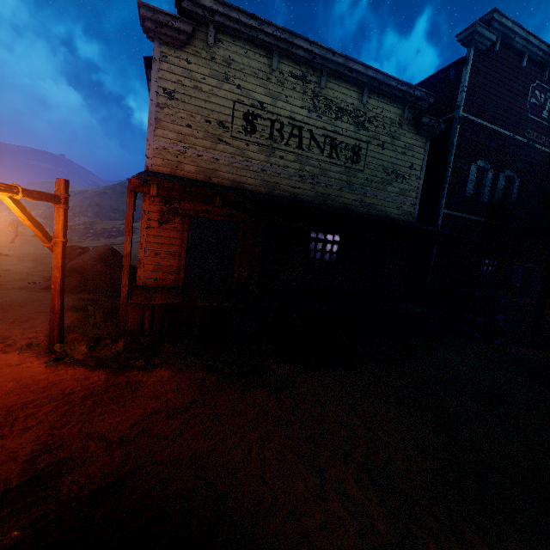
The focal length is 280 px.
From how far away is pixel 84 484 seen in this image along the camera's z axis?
9.35ft

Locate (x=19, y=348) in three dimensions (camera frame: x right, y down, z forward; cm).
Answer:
(-513, 147, 552)

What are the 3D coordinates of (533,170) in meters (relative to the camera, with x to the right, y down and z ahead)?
(12.80, -5.18, 13.63)

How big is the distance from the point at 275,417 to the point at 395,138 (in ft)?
34.6

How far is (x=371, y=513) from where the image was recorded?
9.62 feet

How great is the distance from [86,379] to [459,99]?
51.4 ft

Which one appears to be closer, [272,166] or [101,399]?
[101,399]

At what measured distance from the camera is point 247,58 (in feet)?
26.6

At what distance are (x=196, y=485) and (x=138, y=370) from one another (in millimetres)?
2825

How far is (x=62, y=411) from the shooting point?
3875 millimetres

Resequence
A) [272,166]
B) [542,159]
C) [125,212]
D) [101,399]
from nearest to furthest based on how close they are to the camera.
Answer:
[101,399] → [272,166] → [542,159] → [125,212]

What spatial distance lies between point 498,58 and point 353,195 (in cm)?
936

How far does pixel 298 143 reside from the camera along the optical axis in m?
9.08

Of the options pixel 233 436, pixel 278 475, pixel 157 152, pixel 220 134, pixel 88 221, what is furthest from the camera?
pixel 88 221

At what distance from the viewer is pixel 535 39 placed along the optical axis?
11922 mm

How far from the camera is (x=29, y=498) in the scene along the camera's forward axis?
2633 mm

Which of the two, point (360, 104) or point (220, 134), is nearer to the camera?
point (220, 134)

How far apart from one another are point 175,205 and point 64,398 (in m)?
5.48

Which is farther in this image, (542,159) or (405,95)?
(542,159)

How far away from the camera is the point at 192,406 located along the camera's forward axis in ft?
14.3

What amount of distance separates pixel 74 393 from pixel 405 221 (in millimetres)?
11030

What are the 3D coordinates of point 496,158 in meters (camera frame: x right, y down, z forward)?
(10.13, -5.33, 12.59)

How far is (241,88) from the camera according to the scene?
8.20 m
